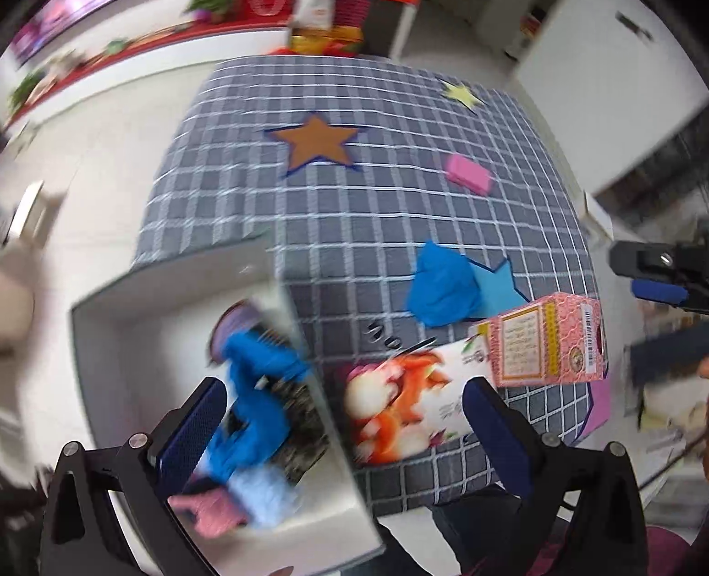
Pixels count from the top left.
printed packet position in the image - column 397, row 408
checked worktop pixel - column 351, row 215
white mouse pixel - Can't see any white mouse
blue cloth (x, y) - column 254, row 412
can see the white box - Yes
